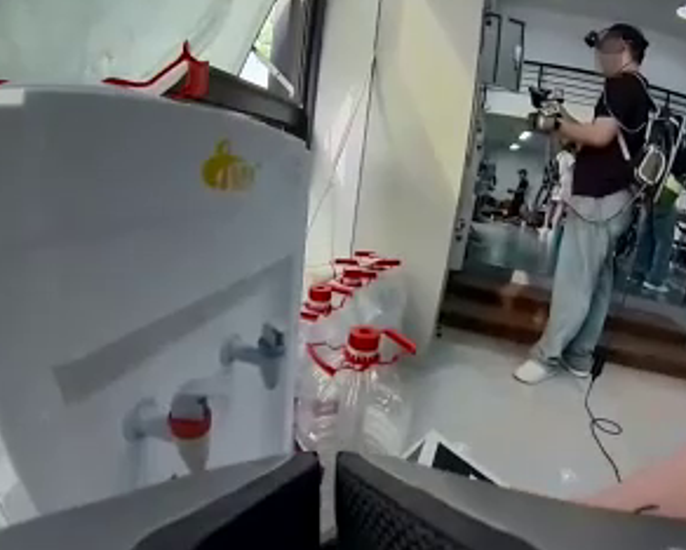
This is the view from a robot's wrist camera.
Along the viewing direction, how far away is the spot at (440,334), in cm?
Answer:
199.4 cm
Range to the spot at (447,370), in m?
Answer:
1.646 m
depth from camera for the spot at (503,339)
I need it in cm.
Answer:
202.0 cm
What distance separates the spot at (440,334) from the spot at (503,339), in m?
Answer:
0.407 m
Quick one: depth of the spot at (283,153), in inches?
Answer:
10.4 in
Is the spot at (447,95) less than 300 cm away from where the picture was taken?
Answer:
yes
